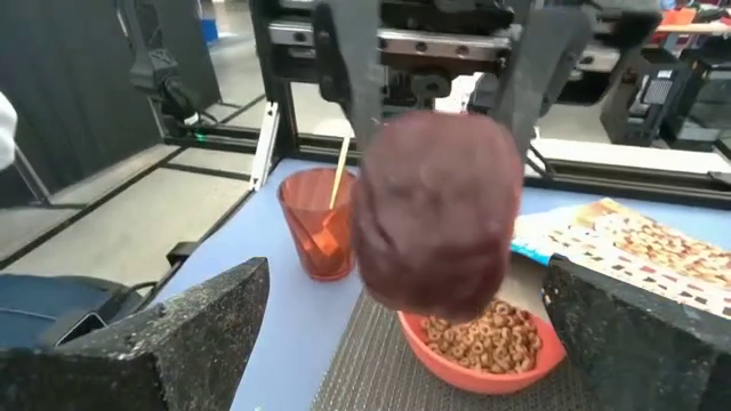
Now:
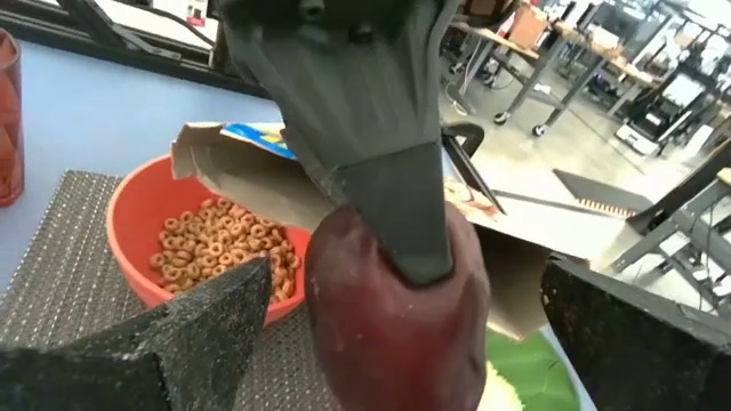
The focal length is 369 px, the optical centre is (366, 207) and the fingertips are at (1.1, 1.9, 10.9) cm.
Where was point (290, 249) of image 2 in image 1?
[532, 329]
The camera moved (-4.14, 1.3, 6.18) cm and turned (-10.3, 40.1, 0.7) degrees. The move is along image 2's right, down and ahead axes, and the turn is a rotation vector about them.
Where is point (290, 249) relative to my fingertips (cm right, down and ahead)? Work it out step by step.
In image 1: (532, 329)
Lens distortion: small
Corrected for the turn = (532, 329) rotated by (10.3, -40.1, -0.7) degrees = (260, 252)
Parallax in x = 260 - 290 = -30 px
Pixels from centre = 260 - 366 = -106 px
Depth = (focal length × move right - pixels from centre × move ahead) / parallax = (369 × (-4.14) - (-106) × 6.18) / (-30) = (-1527.66 - (-655.08)) / (-30) = -872.58 / (-30) = 29.1 cm
Right of the camera = (x - centre x) × depth / focal length = (290 - 366) × 29.1 / 369 = -6.0 cm
Down from the camera = (y - centre y) × depth / focal length = (249 - 207) × 29.1 / 369 = 3.3 cm
From the fingertips = (right, down, depth) - fingertips = (-6.0, 3.3, 29.1) - (1.1, 1.9, 10.9) = (-7.1, 1.4, 18.2) cm
Between the fingers? no
